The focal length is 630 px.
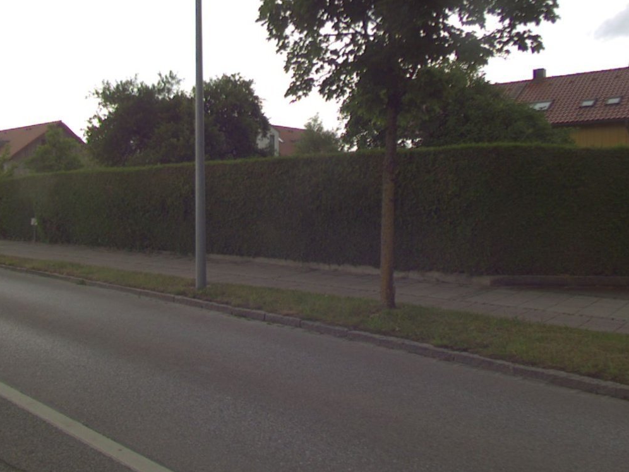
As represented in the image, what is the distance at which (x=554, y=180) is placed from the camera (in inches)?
411

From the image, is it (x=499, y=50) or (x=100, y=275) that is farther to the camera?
(x=100, y=275)

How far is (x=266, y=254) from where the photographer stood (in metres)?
13.1

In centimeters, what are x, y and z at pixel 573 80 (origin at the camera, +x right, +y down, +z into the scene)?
(1296, -775, 3374)

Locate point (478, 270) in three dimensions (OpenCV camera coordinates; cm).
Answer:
(256, 51, 1065)

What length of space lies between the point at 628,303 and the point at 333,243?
15.9 ft

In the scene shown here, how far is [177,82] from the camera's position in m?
24.5

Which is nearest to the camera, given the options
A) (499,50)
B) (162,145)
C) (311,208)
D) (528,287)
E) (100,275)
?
(499,50)

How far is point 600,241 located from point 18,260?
1168 cm

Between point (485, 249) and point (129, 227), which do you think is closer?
point (485, 249)

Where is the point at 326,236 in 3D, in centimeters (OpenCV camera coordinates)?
(19, -1, 1211)

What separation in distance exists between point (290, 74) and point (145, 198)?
796 cm

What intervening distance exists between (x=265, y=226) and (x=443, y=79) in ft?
20.6

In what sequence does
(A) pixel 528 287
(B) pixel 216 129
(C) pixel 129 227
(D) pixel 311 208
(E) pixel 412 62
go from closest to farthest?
(E) pixel 412 62
(A) pixel 528 287
(D) pixel 311 208
(C) pixel 129 227
(B) pixel 216 129

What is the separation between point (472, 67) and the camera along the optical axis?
7.41 metres

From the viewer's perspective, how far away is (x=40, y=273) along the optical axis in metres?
12.0

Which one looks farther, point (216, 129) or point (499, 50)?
point (216, 129)

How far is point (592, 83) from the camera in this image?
32951 millimetres

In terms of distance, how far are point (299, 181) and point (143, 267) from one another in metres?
3.64

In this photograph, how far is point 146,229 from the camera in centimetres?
1488

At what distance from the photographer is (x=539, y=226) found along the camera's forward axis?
415 inches

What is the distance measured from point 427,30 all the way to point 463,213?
4.07 m

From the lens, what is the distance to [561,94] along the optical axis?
107ft
